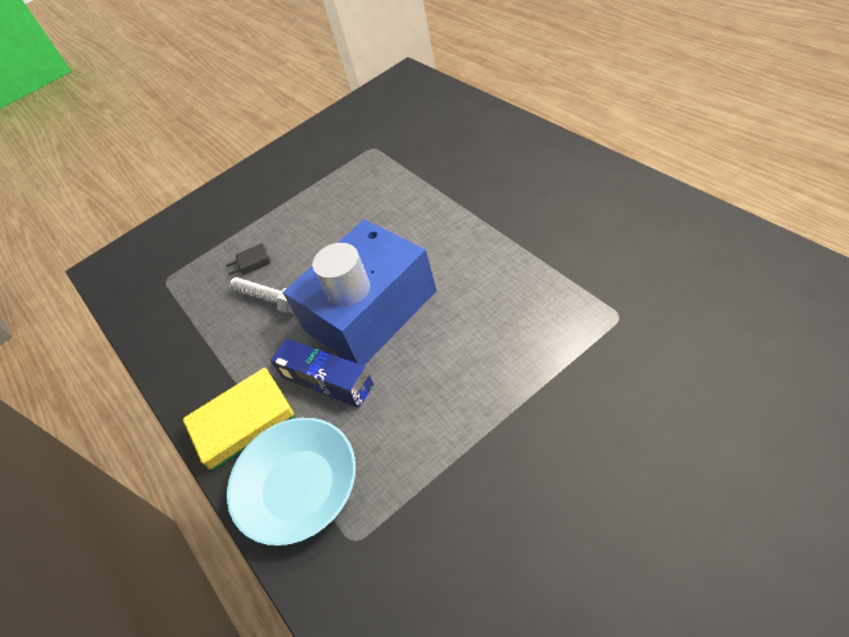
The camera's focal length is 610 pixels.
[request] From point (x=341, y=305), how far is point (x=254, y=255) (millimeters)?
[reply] 251
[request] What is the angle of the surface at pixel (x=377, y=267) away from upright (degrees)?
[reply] 89
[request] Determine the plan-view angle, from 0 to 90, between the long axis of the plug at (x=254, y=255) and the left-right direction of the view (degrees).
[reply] 23
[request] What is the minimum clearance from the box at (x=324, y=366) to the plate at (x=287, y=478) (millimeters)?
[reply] 38
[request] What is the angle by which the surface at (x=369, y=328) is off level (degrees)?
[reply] 90
